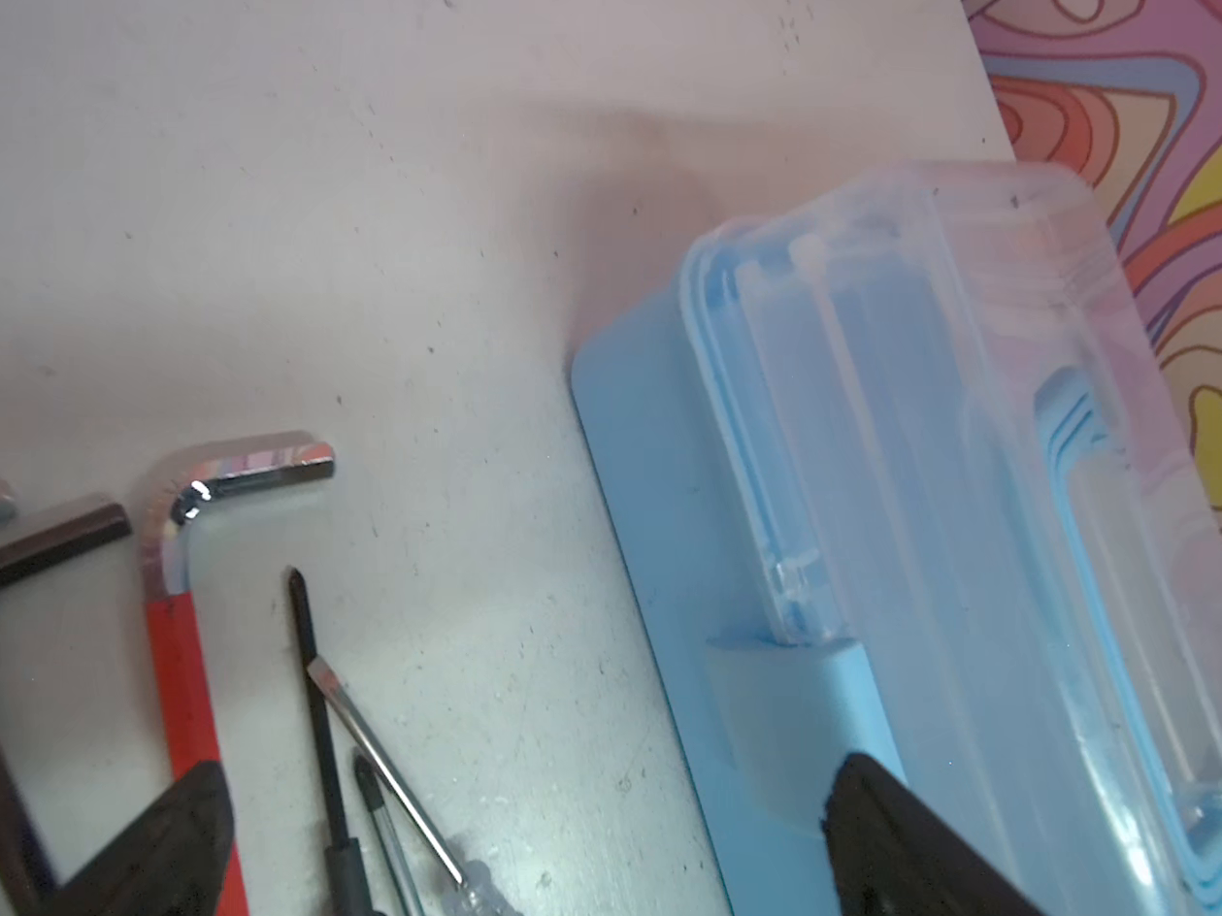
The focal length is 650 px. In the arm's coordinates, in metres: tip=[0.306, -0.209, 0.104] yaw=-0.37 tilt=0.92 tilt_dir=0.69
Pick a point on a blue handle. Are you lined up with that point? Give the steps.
Blue handle: pixel (1214, 846)
Going straight down, the gripper lands at: (321, 736)
Gap right in the image ≈ 0.181 m
Gap up in the image ≈ -0.024 m
Image right, in the arm's axes = (cos(yaw), sin(yaw)) = (cos(-0.37), sin(-0.37)) = (0.932, -0.362)
Image up, in the arm's axes = (-sin(yaw), cos(yaw)) = (0.362, 0.932)
Move = gap right × image right + gap up × image up = 0.181 × (0.932, -0.362) + (-0.024) × (0.362, 0.932) = (0.160, -0.088) m
New position = tip + move = (0.306, -0.209) + (0.160, -0.088) = (0.466, -0.297) m
Length of the move = √(0.160² + (-0.088)²) = 0.183 m
Lined up (within 0.02 m)? 0.183 ≥ 0.02, so no
